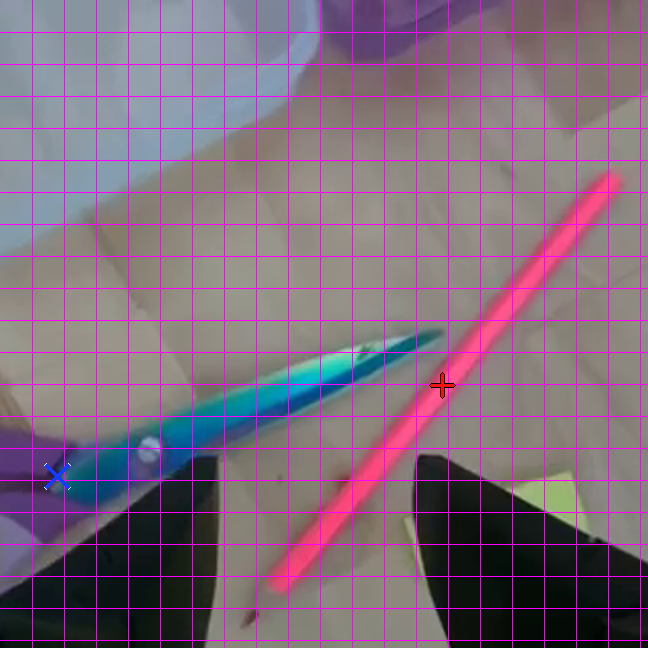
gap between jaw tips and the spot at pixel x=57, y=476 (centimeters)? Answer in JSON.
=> {"estimate_cm": 10.8}
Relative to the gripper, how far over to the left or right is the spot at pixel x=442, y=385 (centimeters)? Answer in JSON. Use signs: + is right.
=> {"right_cm": 4.6}
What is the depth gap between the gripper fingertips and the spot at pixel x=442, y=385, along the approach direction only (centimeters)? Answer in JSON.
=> {"estimate_cm": 8.7}
